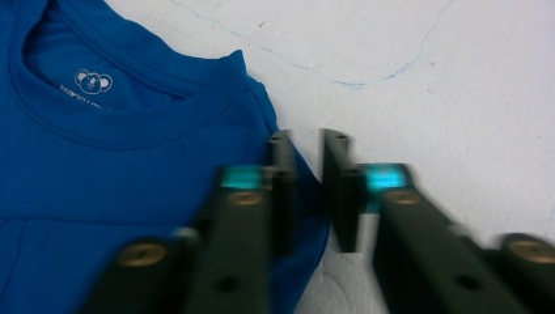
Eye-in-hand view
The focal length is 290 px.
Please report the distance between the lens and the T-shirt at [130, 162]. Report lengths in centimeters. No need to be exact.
11 cm.
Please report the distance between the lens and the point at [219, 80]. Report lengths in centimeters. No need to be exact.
10 cm.
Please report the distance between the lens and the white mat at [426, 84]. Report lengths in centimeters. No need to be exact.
13 cm.
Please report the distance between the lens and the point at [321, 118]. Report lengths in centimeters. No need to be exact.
12 cm.
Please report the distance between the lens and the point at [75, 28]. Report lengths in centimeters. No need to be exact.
14 cm.
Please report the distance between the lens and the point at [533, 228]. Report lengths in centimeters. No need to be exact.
10 cm.
